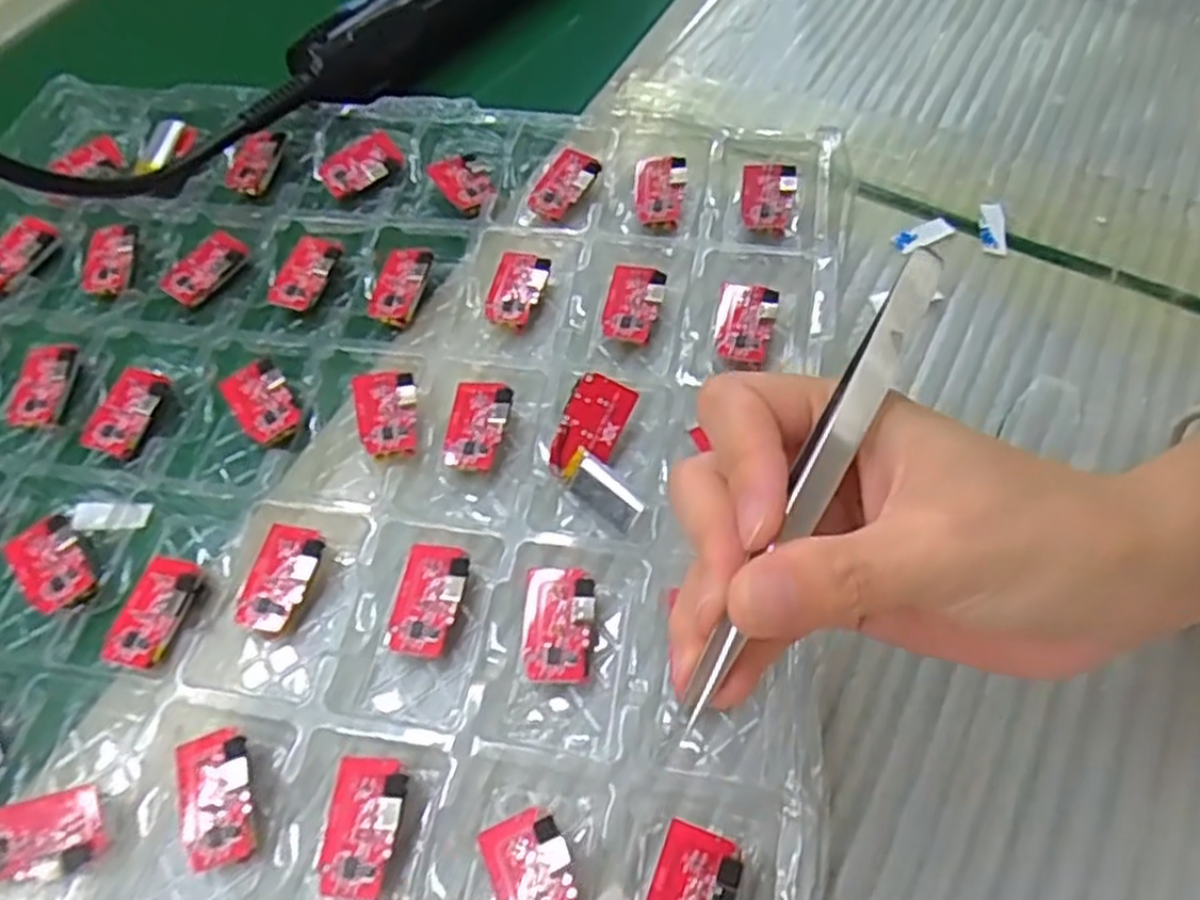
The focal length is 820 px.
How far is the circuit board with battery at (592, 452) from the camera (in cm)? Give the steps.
Opposite edges: (598, 372), (606, 521)
Actual size ≈ 5.2 cm
Size in the image = √((606 − 598)² + (521 − 372)²) = 149 px
Depth = focal length × actual size / size in the image = 820 × 5.2 / 149 = 28.6 cm
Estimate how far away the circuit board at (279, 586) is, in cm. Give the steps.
Opposite edges: (306, 528), (254, 632)
Actual size ≈ 3.8 cm
Size in the image = √((306 − 254)² + (632 − 528)²) = 116 px
Depth = focal length × actual size / size in the image = 820 × 3.8 / 116 = 26.9 cm
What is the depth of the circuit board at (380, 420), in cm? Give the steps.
Opposite edges: (384, 370), (384, 458)
Actual size ≈ 3.2 cm
Size in the image = 458 − 370 = 88 px
Depth = focal length × actual size / size in the image = 820 × 3.2 / 88 = 29.8 cm
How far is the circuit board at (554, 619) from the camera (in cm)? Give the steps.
Opposite edges: (561, 569), (555, 684)
Actual size ≈ 3.6 cm
Size in the image = √((561 − 555)² + (684 − 569)²) = 115 px
Depth = focal length × actual size / size in the image = 820 × 3.6 / 115 = 25.7 cm
